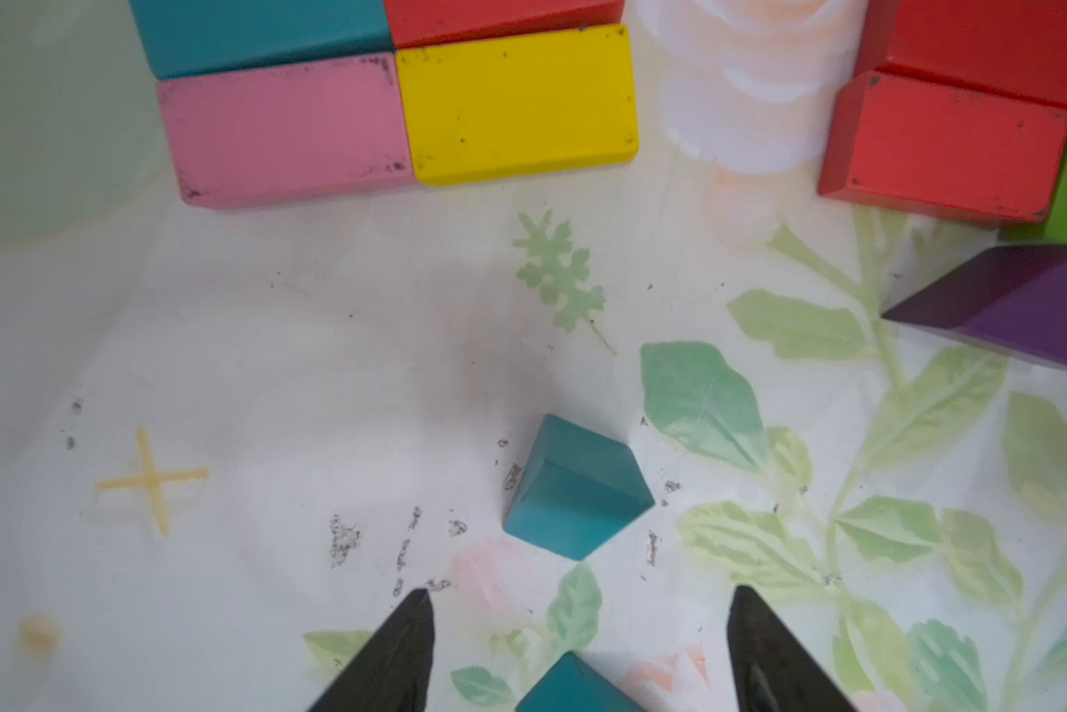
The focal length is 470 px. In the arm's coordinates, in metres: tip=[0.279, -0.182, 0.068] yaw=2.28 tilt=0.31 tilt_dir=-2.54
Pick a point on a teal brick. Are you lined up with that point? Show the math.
Teal brick: pixel (584, 492)
Going straight down, the gripper lands at: (582, 520)
Error right in the picture ≈ 0.000 m
Error up in the picture ≈ 0.009 m
Picture right, in the arm's axes = (cos(yaw), sin(yaw)) = (cos(2.28), sin(2.28)) = (-0.651, 0.759)
Picture up, in the arm's axes = (-sin(yaw), cos(yaw)) = (-0.759, -0.651)
Move = error right × picture right + error up × picture up = 0.000 × (-0.651, 0.759) + 0.009 × (-0.759, -0.651) = (-0.007, -0.006) m
Target = tip + move = (0.279, -0.182) + (-0.007, -0.006) = (0.272, -0.188) m
Length of the move = √((-0.007)² + (-0.006)²) = 0.009 m
Lined up (within 0.02 m)? 0.009 < 0.02, so yes
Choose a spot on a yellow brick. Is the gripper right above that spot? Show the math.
Yellow brick: pixel (515, 106)
Going straight down, the gripper lands at: (582, 520)
Error right in the picture ≈ -0.017 m
Error up in the picture ≈ 0.104 m
Picture right, in the arm's axes = (cos(yaw), sin(yaw)) = (cos(2.28), sin(2.28)) = (-0.651, 0.759)
Picture up, in the arm's axes = (-sin(yaw), cos(yaw)) = (-0.759, -0.651)
Move = error right × picture right + error up × picture up = -0.017 × (-0.651, 0.759) + 0.104 × (-0.759, -0.651) = (-0.068, -0.081) m
Target = tip + move = (0.279, -0.182) + (-0.068, -0.081) = (0.211, -0.263) m
Length of the move = √((-0.068)² + (-0.081)²) = 0.106 m
Lined up (within 0.02 m)? 0.106 ≥ 0.02, so no
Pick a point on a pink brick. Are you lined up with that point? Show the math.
Pink brick: pixel (288, 132)
Going straight down, the gripper lands at: (582, 520)
Error right in the picture ≈ -0.075 m
Error up in the picture ≈ 0.099 m
Picture right, in the arm's axes = (cos(yaw), sin(yaw)) = (cos(2.28), sin(2.28)) = (-0.651, 0.759)
Picture up, in the arm's axes = (-sin(yaw), cos(yaw)) = (-0.759, -0.651)
Move = error right × picture right + error up × picture up = -0.075 × (-0.651, 0.759) + 0.099 × (-0.759, -0.651) = (-0.026, -0.121) m
Target = tip + move = (0.279, -0.182) + (-0.026, -0.121) = (0.253, -0.303) m
Length of the move = √((-0.026)² + (-0.121)²) = 0.124 m
Lined up (within 0.02 m)? 0.124 ≥ 0.02, so no
